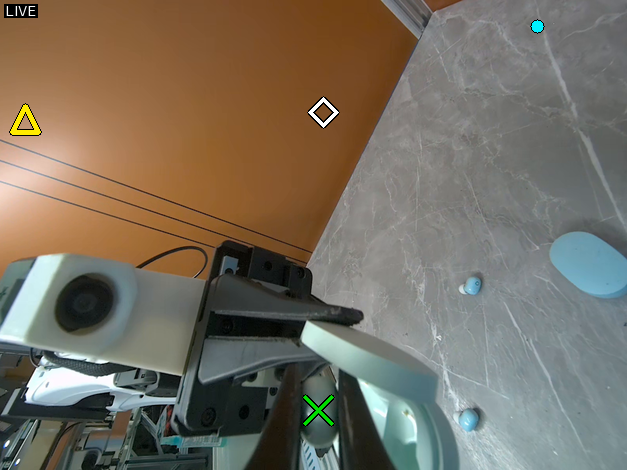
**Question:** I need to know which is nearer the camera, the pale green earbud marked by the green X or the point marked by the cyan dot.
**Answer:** the pale green earbud marked by the green X

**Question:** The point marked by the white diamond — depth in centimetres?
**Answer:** ~64.7 cm

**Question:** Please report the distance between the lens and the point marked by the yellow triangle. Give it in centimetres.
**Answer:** ~49.3 cm

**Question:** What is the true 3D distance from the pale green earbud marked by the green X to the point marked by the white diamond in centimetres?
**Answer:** ~65.6 cm

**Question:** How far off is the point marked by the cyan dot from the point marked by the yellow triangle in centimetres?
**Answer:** ~85.8 cm

